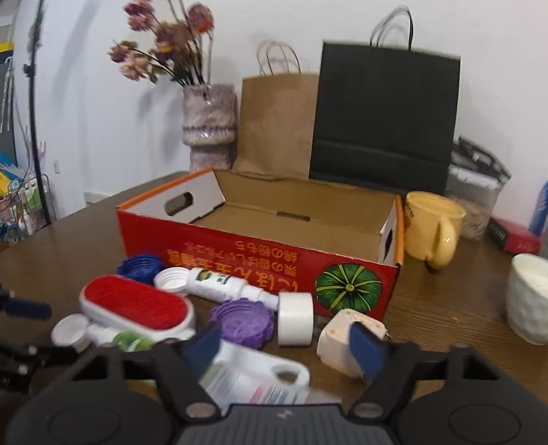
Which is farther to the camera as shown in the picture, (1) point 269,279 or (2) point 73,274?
(2) point 73,274

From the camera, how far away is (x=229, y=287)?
25.9 cm

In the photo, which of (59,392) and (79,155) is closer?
(59,392)

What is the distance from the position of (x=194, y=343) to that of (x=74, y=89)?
1502 millimetres

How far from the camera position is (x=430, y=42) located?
436 millimetres

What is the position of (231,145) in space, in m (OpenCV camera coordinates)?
(-0.106, -0.191, 0.686)

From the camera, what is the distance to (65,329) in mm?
200

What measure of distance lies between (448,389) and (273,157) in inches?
23.17

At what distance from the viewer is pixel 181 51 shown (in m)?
0.52

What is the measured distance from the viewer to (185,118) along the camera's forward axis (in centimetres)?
63.1

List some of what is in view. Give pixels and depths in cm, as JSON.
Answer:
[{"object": "tape roll", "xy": [295, 318], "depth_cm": 20.6}, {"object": "black bag", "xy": [385, 121], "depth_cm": 44.8}, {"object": "red lint brush", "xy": [132, 309], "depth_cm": 21.8}, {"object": "white bottle", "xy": [220, 286], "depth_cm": 26.0}, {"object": "red cardboard box", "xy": [247, 263], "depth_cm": 26.9}, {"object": "yellow mug", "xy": [433, 228], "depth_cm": 34.3}]

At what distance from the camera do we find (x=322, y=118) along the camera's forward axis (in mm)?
504

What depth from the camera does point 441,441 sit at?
0.116 feet

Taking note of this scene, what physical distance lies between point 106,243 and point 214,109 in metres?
0.38

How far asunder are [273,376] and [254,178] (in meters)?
0.39

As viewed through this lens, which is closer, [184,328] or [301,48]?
[184,328]

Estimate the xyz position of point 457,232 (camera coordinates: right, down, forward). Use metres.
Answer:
(0.253, 0.006, 0.336)

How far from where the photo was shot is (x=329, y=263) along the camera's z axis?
0.24 meters
